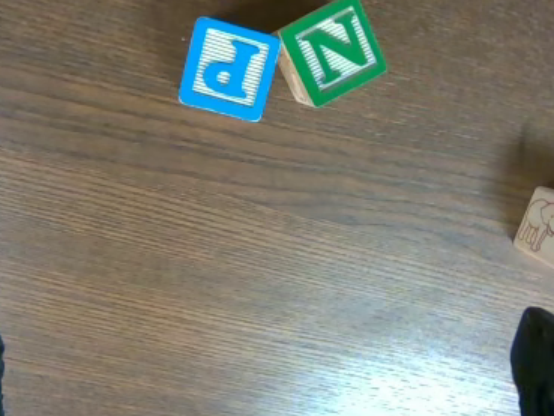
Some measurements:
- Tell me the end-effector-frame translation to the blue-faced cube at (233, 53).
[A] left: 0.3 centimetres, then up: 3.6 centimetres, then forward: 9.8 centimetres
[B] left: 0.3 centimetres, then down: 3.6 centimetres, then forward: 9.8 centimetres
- [A]
